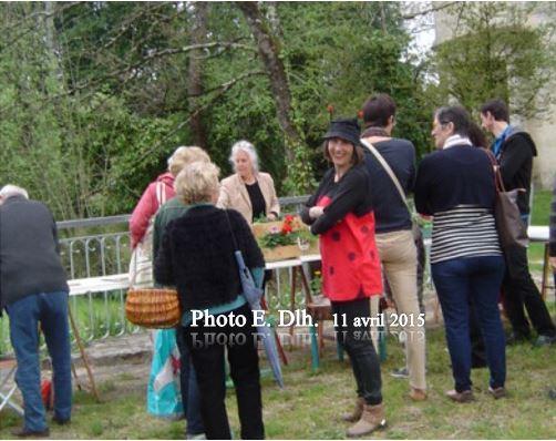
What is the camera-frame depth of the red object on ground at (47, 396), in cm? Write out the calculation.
Edges: (46, 378), (47, 410)
Real span parallel to the image plane ≈ 21.9 cm
Span in the image = √((47 − 46)² + (410 − 378)²) = 32 px
Focal length ≈ 950 px
Distance = focal length × real span ÷ span in the image = 950 × 21.9 ÷ 32 = 650.2 cm
